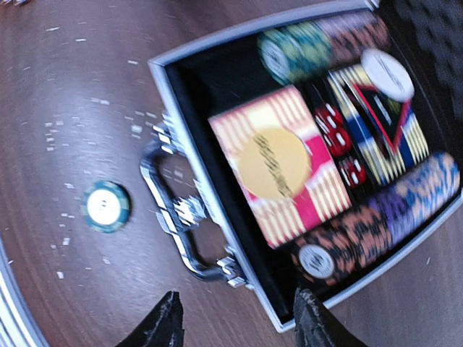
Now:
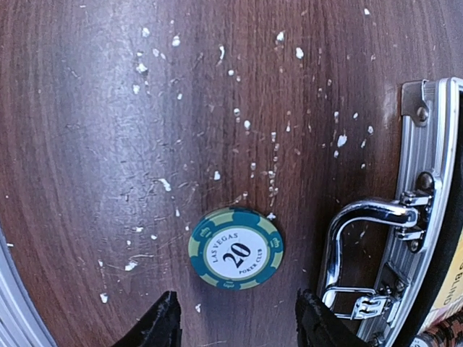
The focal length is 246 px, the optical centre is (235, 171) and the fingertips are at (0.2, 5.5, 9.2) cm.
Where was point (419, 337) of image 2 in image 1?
[316, 244]
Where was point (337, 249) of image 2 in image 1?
[156, 176]
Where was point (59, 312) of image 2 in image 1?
[41, 302]
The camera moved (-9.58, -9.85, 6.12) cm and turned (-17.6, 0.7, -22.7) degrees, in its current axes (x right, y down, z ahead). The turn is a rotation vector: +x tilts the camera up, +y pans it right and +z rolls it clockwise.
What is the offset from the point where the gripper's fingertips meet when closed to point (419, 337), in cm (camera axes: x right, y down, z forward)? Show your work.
Match in image 1: (316, 244)
Lens distortion: too large to triangulate
Depth by eye ≈ 10.8 cm
Right of the camera ≈ 12.7 cm
Down from the camera ≈ 11.4 cm
From the fingertips = (right, down, depth) - fingertips = (12.7, 11.4, 10.8) - (0.2, 5.5, 9.2) = (12.5, 5.9, 1.6) cm
Is that point where the fingertips would close? no
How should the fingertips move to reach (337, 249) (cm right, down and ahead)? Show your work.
Match in image 1: (156, 176)
Lens distortion: too large to triangulate
Depth by eye ≈ 9.8 cm
Right of the camera ≈ 4.5 cm
Down from the camera ≈ 3.4 cm
From the fingertips = (right, down, depth) - fingertips = (4.5, 3.4, 9.8) - (0.2, 5.5, 9.2) = (4.3, -2.1, 0.6) cm
Is that point where the fingertips would close? maybe
